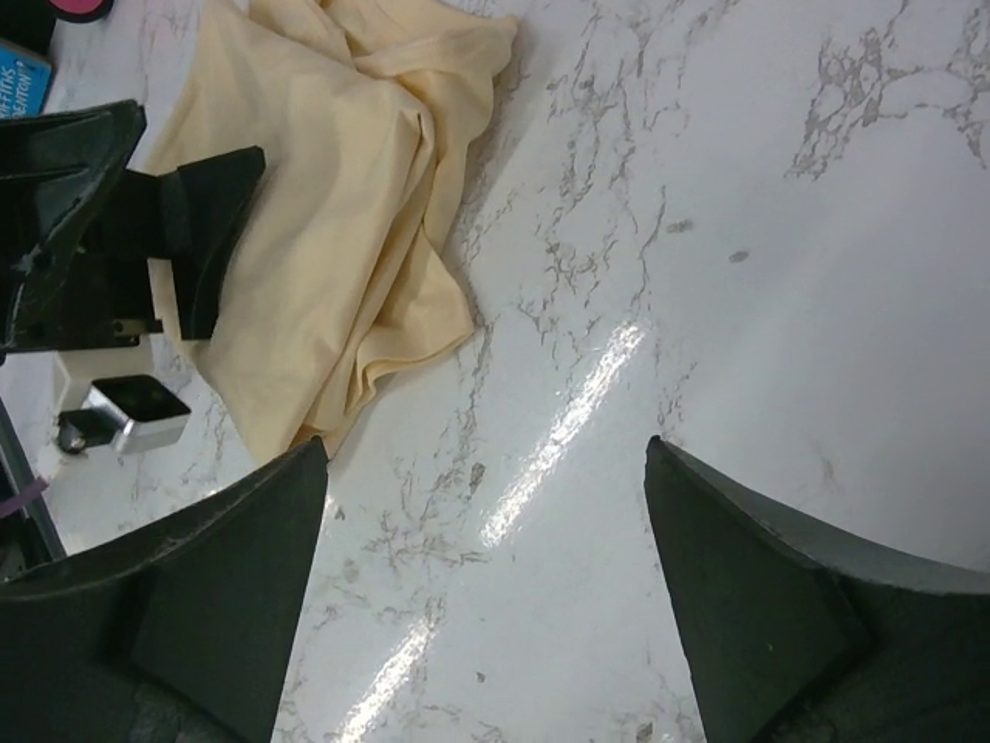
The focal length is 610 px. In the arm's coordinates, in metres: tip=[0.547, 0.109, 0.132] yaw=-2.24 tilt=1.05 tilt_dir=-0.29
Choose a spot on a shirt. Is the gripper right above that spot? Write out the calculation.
Shirt: pixel (342, 200)
Spot straight below the gripper: (640, 440)
Offset right in the image ≈ -0.134 m
Offset up in the image ≈ 0.116 m
Image right, in the arm's axes = (cos(yaw), sin(yaw)) = (cos(-2.24), sin(-2.24)) = (-0.620, -0.784)
Image up, in the arm's axes = (-sin(yaw), cos(yaw)) = (0.784, -0.620)
Move = offset right · image right + offset up · image up = -0.134 · (-0.620, -0.784) + 0.116 · (0.784, -0.620) = (0.174, 0.033) m
New position = tip + move = (0.547, 0.109) + (0.174, 0.033) = (0.721, 0.142) m
Distance to move = √(0.174² + 0.033²) = 0.177 m
Lined up (within 0.02 m)? 0.177 ≥ 0.02, so no
